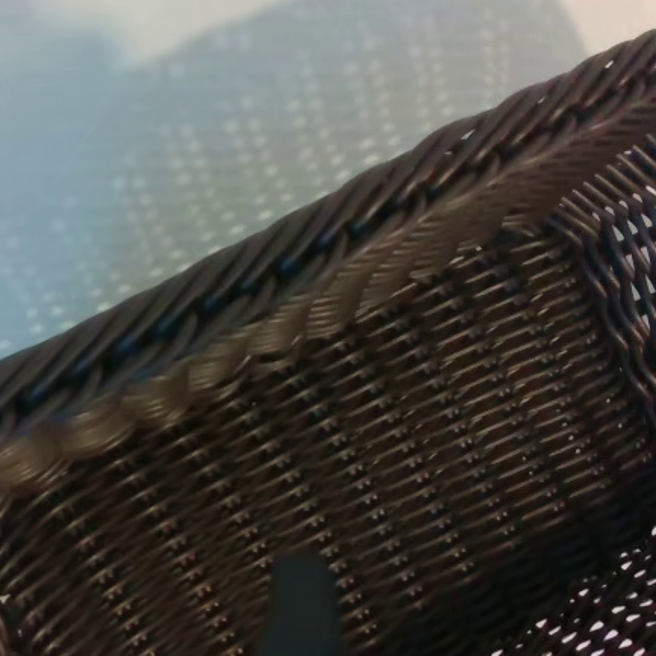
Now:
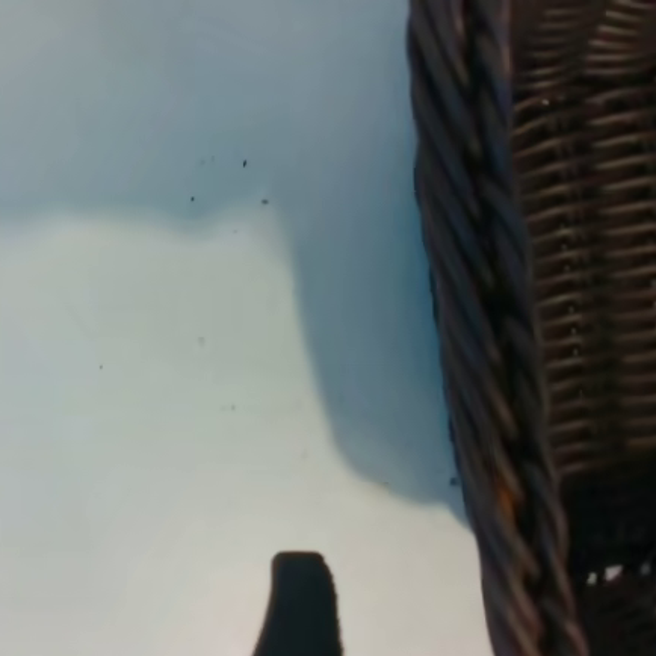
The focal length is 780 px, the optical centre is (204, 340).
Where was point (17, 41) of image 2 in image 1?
out of view
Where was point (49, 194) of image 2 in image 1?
out of view
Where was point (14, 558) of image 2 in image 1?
out of view
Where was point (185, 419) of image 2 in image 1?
out of view
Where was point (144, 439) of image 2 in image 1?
out of view
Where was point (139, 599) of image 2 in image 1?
out of view
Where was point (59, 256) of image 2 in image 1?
out of view
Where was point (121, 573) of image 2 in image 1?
out of view
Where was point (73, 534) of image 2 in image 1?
out of view
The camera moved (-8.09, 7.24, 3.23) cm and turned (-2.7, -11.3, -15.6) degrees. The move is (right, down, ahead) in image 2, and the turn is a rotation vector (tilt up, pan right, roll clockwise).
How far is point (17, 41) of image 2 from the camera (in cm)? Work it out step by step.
Same point in image 1: out of view, so can't triangulate
Estimated depth ≈ 22.7 cm
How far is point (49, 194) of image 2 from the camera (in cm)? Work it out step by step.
Same point in image 1: out of view, so can't triangulate
Estimated depth ≈ 23.1 cm
